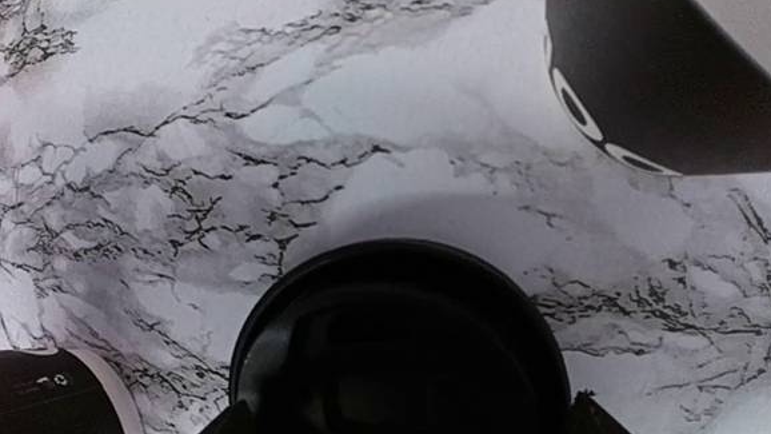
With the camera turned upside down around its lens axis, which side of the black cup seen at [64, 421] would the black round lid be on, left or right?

Left.

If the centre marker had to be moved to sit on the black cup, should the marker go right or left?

Left.

